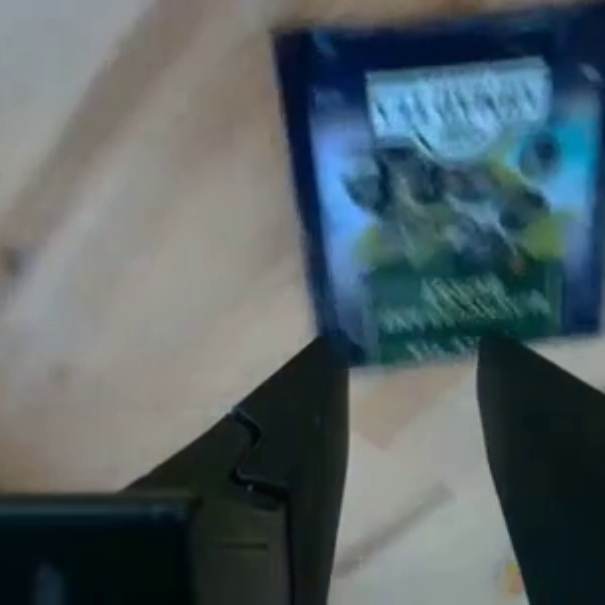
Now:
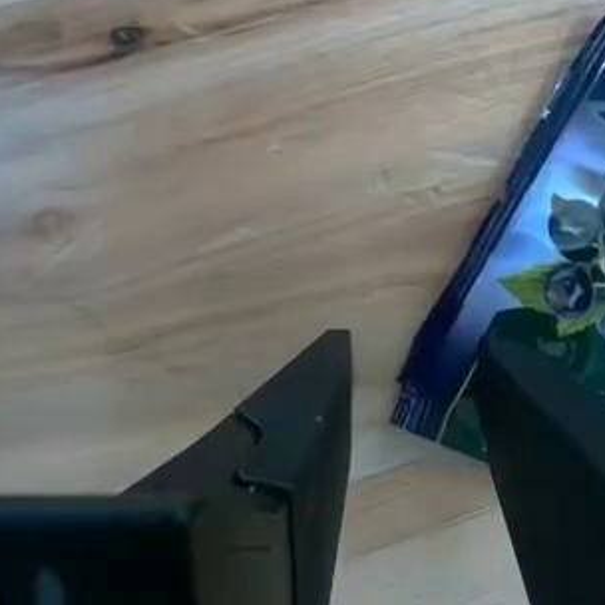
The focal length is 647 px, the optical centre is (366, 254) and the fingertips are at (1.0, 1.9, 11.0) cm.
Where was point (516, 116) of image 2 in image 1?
[265, 141]
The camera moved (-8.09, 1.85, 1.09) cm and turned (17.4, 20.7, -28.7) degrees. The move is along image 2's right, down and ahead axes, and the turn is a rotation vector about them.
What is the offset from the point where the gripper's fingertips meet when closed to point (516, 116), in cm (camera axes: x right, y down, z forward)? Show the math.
Same point in image 1: (265, 141)
Lens distortion: small
Without the rotation = (265, 141) rotated by (-17.4, -20.7, 28.7) degrees = (39, 231)
Shift in x = 39 - 516 = -477 px
Pixels from centre = 39 - 366 = -327 px
Depth = (focal length · move right - pixels from centre · move ahead) / shift = (647 · (-8.09) - (-327) · 1.09) / (-477) = (-5234.23 - (-356.43)) / (-477) = -4877.8 / (-477) = 10.2 cm
Right of the camera = (x - centre x) · depth / focal length = (516 - 366) · 10.2 / 647 = 2.4 cm
Down from the camera = (y - centre y) · depth / focal length = (116 - 254) · 10.2 / 647 = -2.2 cm
From the fingertips = (right, down, depth) - fingertips = (2.4, -2.2, 10.2) - (1.0, 1.9, 11.0) = (1.4, -4.1, -0.8) cm
Between the fingers? no
